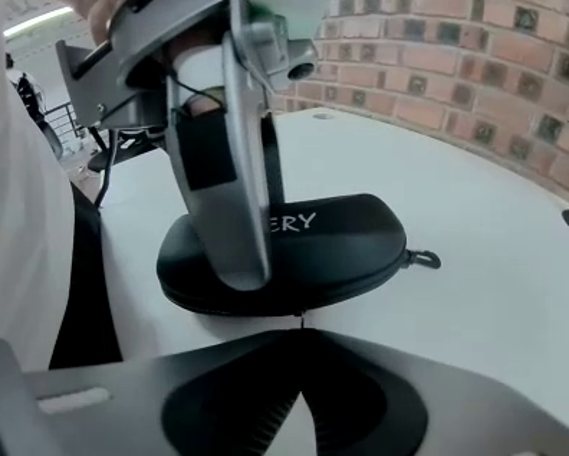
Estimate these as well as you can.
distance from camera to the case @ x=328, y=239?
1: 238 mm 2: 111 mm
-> 2
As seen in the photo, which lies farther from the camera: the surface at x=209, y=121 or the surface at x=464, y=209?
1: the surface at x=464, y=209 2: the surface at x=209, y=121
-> 1
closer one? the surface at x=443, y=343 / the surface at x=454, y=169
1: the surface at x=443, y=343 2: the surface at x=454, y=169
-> 1
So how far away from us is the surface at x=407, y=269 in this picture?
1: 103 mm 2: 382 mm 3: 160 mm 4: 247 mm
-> 3
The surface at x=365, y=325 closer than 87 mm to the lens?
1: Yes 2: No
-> 2
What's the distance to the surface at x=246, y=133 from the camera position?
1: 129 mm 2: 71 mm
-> 2
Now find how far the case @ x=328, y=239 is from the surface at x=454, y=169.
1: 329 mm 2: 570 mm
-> 1
